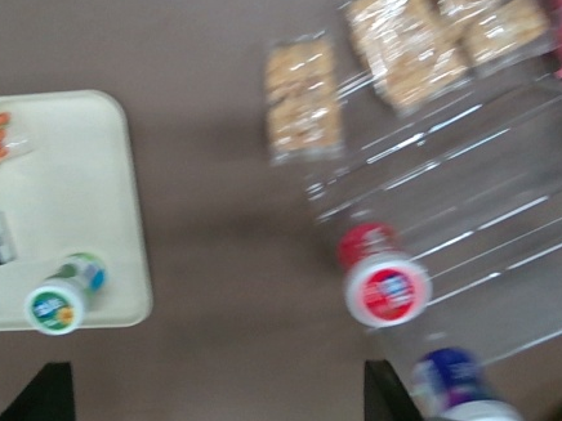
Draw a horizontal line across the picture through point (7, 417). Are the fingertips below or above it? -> above
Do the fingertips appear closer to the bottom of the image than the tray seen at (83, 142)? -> yes
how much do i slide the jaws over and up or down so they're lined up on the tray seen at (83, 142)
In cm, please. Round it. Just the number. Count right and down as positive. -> [-17, -6]
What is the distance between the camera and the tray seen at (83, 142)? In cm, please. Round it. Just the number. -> 51
